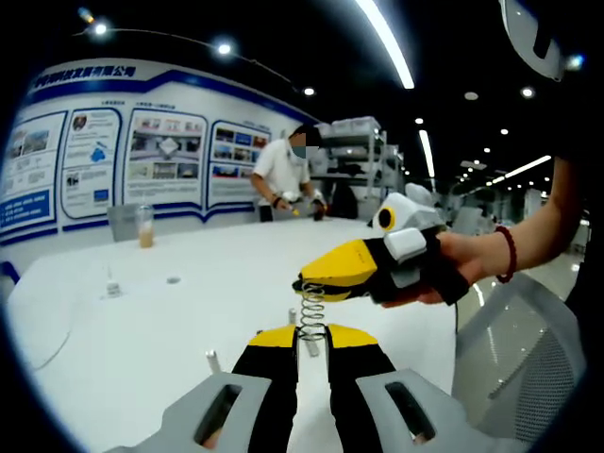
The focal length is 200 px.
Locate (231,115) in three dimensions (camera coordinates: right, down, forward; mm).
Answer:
(-958, -1474, 2114)

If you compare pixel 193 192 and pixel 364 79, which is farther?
pixel 364 79

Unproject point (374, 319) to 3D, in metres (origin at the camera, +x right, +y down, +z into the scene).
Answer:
(0.129, 0.169, 0.344)

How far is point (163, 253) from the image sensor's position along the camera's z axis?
609 mm

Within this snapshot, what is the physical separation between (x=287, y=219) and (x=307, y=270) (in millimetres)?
1563

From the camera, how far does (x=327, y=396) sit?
17.6 centimetres

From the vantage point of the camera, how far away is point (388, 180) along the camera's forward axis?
328.2cm

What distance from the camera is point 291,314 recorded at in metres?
0.273

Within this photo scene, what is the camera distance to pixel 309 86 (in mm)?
2568

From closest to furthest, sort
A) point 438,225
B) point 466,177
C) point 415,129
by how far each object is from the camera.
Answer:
point 438,225 → point 415,129 → point 466,177

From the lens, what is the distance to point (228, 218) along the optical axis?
8.026 feet

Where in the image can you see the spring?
(310,312)

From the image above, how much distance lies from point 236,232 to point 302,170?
89.4 centimetres

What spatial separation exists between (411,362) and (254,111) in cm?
298.2

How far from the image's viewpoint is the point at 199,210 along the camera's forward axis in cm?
209.3

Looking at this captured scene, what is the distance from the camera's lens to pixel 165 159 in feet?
5.289

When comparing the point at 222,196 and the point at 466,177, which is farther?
the point at 466,177

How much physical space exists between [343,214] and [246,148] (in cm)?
156.3
